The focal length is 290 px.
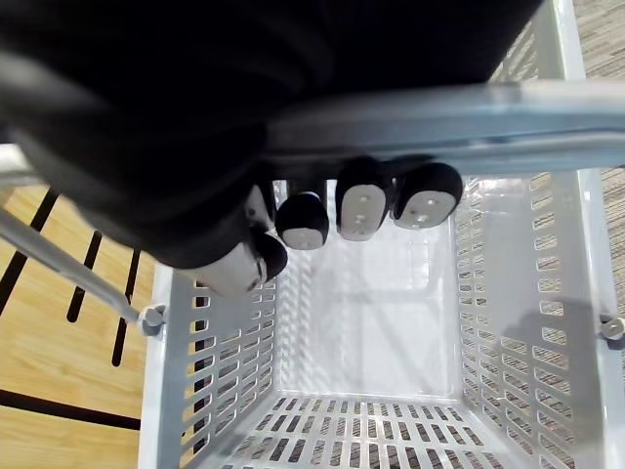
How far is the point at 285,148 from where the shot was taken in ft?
0.237

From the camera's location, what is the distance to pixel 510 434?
0.743ft

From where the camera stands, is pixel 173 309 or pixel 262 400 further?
pixel 262 400

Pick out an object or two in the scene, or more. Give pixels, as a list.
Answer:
- basket (508, 294)

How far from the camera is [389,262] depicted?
356 millimetres

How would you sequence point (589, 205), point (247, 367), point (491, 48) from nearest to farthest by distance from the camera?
1. point (491, 48)
2. point (589, 205)
3. point (247, 367)

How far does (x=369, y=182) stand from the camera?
7.4 cm

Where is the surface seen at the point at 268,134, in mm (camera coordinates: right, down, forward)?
(-8, -26, 68)

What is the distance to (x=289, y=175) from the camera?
0.085m

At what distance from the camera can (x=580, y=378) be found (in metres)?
0.149

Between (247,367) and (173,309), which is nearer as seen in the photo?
(173,309)

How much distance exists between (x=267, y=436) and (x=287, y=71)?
0.915 ft

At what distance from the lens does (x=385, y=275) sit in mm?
355

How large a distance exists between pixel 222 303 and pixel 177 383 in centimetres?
6.9

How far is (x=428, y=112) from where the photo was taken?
65mm

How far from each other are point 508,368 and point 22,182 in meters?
0.304

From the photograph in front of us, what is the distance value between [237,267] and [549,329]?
206 millimetres

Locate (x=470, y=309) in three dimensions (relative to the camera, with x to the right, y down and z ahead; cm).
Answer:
(17.0, 6.4, 30.2)
